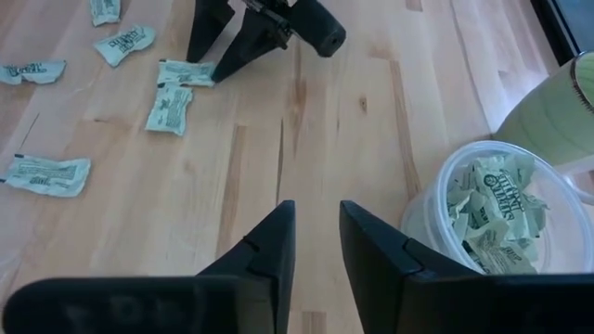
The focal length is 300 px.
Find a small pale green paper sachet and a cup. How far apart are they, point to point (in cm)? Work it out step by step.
Small pale green paper sachet: at (50, 177), depth ≈ 23.2 cm
Cup: at (548, 125), depth ≈ 24.4 cm
Gap in the image plane ≈ 39.8 cm
Depth gap = 24.4 - 23.2 = 1.2 cm
Straight-line distance = √(gap in the image plane² + depth gap²) = √(39.8² + 1.2²) = 39.8 cm
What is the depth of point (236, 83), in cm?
30.2
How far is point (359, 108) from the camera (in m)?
0.313
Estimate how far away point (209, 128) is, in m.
0.276
